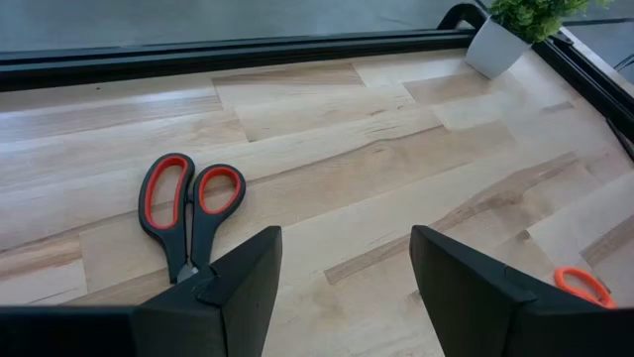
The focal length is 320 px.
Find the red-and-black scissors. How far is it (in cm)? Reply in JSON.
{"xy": [170, 233], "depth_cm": 22.2}
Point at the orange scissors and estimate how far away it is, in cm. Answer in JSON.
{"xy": [588, 277], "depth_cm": 31.2}
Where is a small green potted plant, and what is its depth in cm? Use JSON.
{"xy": [525, 20], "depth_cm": 39.8}
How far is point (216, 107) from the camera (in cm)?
30.4
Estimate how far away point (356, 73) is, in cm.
39.4
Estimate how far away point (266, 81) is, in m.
0.342
